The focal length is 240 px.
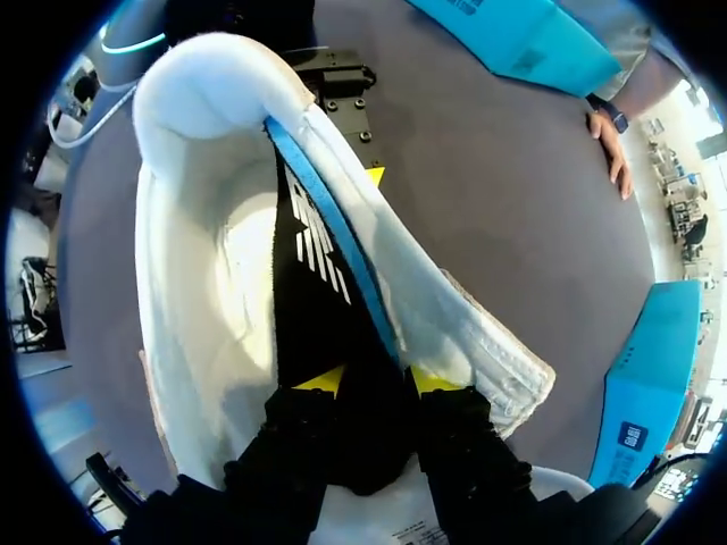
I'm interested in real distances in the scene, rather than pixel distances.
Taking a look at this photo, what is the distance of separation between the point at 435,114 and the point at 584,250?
205 millimetres

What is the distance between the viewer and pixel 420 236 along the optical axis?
153 millimetres

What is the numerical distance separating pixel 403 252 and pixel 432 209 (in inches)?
3.69

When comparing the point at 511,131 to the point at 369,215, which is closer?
the point at 369,215

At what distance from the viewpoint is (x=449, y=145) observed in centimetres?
16.2

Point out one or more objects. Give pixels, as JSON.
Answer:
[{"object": "black printed insole", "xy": [312, 261]}]

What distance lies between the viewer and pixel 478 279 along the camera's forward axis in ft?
0.520

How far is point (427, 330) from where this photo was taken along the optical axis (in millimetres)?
86

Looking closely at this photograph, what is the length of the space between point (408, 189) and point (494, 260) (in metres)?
0.081

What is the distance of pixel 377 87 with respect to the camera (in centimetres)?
15.6

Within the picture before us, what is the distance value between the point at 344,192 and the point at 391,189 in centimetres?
8.7

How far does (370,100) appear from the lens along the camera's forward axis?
0.154 meters

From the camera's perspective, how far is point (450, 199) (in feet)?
0.520

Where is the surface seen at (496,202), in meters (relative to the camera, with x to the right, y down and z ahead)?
(0.093, -0.060, 0.166)

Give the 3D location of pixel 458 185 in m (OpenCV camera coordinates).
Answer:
(0.058, -0.069, 0.161)

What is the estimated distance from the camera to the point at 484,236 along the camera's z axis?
0.530 feet

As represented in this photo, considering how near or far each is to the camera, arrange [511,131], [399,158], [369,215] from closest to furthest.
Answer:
[369,215] → [399,158] → [511,131]

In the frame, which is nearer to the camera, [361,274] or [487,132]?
[361,274]
